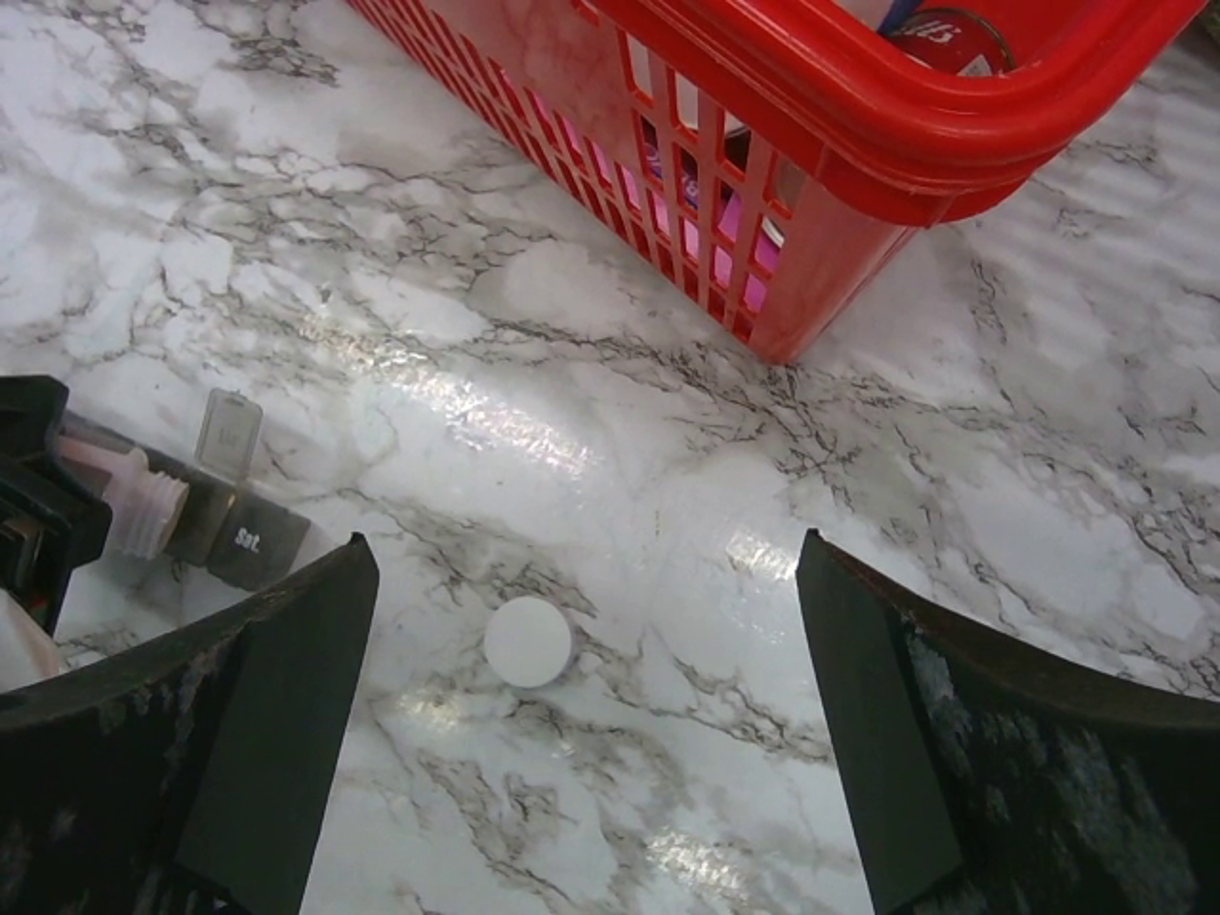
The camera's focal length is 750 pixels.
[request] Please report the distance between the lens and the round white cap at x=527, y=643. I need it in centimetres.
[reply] ~32.4 centimetres
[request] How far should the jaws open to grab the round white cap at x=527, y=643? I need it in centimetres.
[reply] ~3.9 centimetres
